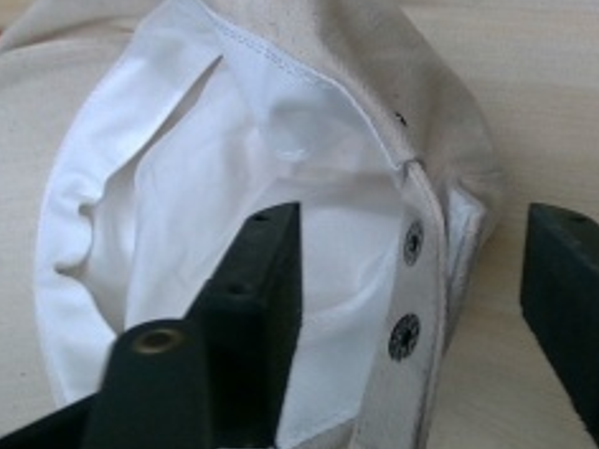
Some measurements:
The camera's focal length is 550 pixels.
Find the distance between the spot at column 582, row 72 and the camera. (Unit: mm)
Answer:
174 mm
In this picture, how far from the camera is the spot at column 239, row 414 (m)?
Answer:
0.079 m
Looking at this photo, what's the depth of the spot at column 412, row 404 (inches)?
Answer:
3.8 in
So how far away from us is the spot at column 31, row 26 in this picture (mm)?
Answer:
247 mm
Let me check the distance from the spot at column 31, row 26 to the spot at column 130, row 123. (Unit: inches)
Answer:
2.4 in
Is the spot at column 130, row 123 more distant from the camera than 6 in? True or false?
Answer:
True
